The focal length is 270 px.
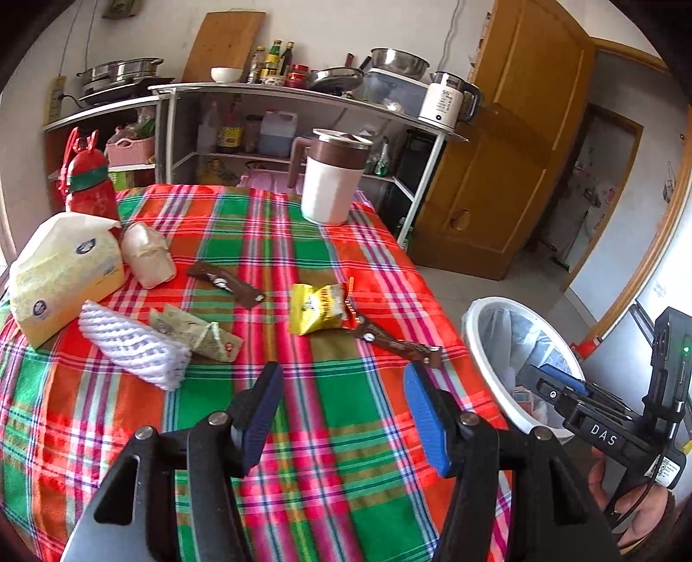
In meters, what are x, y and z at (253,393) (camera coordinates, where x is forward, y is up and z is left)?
(0.088, -0.035, 0.032)

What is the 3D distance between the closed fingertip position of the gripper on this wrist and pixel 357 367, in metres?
0.091

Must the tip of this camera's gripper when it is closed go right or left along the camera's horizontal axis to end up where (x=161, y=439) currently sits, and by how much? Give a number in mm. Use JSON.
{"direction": "left", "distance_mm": 59}

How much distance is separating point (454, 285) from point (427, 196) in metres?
0.508

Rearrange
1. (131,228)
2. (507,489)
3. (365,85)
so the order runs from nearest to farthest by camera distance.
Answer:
(507,489) < (131,228) < (365,85)

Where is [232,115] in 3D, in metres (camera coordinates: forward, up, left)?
(0.874, 0.779, 0.472)

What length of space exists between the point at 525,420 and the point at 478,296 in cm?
129.5

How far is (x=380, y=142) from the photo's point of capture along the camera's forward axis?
1092mm

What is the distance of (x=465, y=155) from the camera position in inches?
39.45

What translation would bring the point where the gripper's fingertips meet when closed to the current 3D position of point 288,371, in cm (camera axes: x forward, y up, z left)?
(6.8, -2.3, 4.1)

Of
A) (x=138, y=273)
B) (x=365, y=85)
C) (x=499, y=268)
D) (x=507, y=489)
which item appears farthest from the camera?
(x=499, y=268)

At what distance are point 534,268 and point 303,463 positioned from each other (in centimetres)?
272.5

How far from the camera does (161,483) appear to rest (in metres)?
0.049

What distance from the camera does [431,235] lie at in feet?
4.221

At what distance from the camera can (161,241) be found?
0.256 metres

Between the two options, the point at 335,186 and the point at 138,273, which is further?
the point at 335,186

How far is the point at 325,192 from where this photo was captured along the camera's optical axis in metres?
0.351

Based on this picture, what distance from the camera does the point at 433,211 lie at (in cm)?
119.7

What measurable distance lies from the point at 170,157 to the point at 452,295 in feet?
4.636

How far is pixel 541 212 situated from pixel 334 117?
4.296ft

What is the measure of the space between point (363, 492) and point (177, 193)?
0.457 metres

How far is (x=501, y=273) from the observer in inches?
59.90

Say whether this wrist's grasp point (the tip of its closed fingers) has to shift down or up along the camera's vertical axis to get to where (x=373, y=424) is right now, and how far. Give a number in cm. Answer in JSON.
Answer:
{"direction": "down", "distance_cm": 6.0}

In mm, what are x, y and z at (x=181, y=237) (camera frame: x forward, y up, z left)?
(285, 74, 201)

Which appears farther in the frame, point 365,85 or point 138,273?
point 365,85

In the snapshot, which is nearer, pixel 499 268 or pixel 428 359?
pixel 428 359

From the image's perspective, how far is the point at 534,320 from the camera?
0.364m
